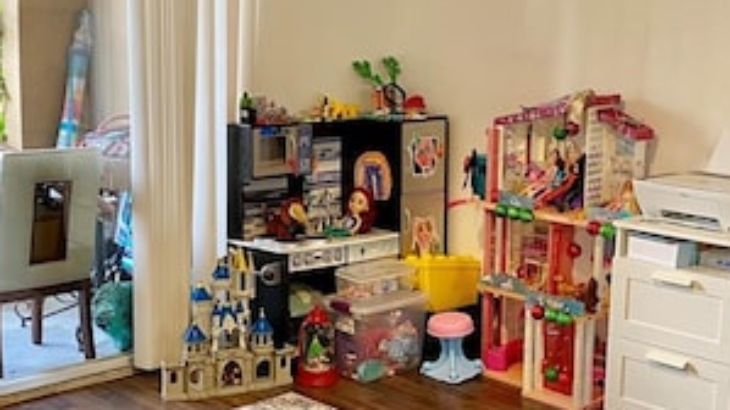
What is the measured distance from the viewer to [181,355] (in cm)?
446

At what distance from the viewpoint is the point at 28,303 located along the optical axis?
4378 millimetres

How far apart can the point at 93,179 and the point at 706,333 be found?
230cm

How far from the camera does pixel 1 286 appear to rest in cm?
422

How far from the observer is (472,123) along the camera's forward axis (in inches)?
194

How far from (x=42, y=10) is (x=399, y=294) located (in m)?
1.75

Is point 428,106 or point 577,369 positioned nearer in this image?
point 577,369

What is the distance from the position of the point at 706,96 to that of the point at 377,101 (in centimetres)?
147

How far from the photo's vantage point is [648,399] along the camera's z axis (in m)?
3.91

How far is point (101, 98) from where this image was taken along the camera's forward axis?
4.41 metres

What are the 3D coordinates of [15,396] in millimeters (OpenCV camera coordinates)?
(-1268, 696, 4207)

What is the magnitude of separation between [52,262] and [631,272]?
211cm

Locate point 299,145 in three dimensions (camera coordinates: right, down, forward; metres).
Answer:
(-0.26, -0.24, 4.62)

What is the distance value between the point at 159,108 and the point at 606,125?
1.67 m

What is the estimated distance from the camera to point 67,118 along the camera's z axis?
433 cm

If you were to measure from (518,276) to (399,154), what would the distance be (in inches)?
29.1

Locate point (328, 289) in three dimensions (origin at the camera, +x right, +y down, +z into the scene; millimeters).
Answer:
(-150, 346, 4756)

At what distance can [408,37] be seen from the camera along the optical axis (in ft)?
16.7

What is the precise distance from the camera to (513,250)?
15.2 ft

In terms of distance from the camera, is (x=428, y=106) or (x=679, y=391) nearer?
(x=679, y=391)
